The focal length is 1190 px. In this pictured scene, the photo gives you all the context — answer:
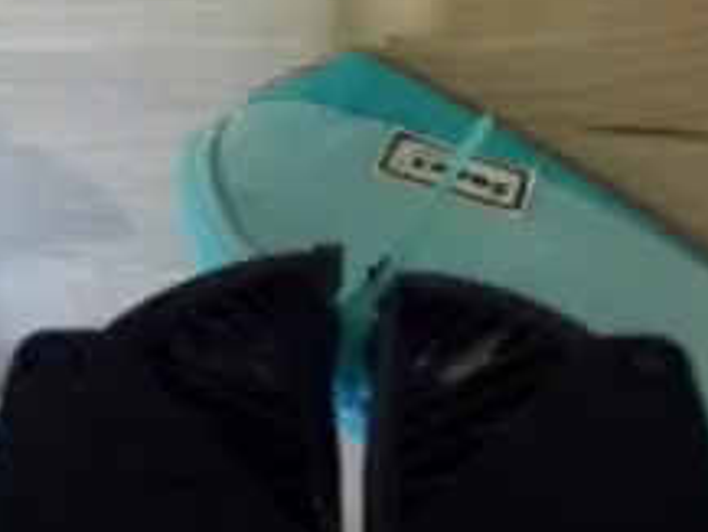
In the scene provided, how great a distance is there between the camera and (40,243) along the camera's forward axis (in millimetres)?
343

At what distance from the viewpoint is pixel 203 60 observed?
0.315 metres

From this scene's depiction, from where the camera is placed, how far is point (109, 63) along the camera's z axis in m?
0.321

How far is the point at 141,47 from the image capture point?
0.318 metres

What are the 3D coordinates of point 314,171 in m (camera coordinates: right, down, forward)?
(-0.009, -0.021, 0.260)

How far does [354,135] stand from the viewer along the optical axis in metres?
0.274

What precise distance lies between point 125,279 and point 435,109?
0.351 feet

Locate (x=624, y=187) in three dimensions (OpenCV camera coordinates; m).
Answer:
(0.068, -0.020, 0.302)

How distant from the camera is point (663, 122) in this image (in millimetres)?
296

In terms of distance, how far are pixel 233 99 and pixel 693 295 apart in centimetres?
13.2

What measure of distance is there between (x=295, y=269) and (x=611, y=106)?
0.153 meters

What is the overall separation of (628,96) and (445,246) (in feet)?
0.256

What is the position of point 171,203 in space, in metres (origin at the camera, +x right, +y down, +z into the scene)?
(-0.051, -0.017, 0.329)

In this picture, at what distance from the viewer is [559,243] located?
260 millimetres

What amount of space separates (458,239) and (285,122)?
5.1 centimetres

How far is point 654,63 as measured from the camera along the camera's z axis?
29.2 cm

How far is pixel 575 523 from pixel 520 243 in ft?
0.467

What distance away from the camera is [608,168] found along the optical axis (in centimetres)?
30.2
